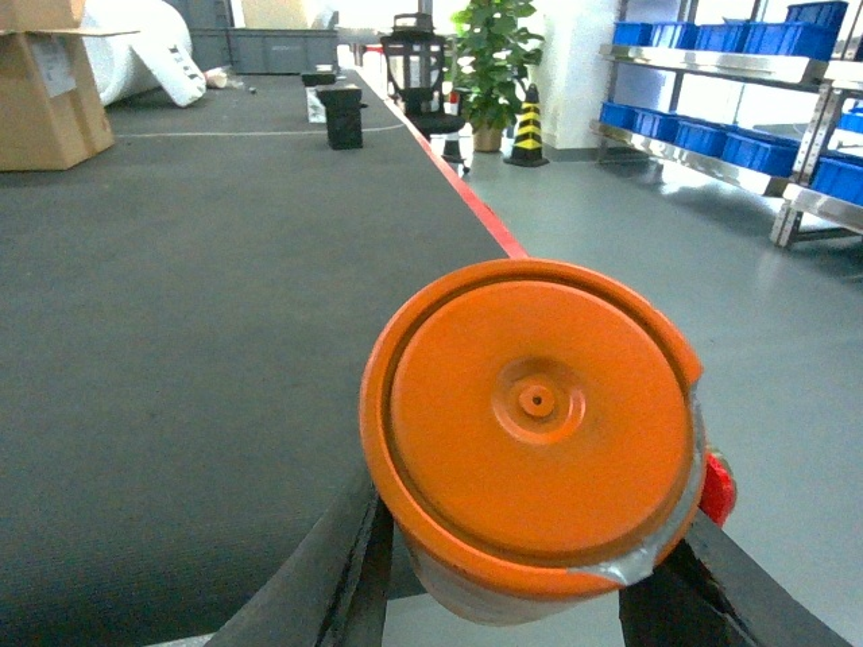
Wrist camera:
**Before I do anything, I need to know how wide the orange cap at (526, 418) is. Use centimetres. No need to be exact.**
Close to 4 cm.

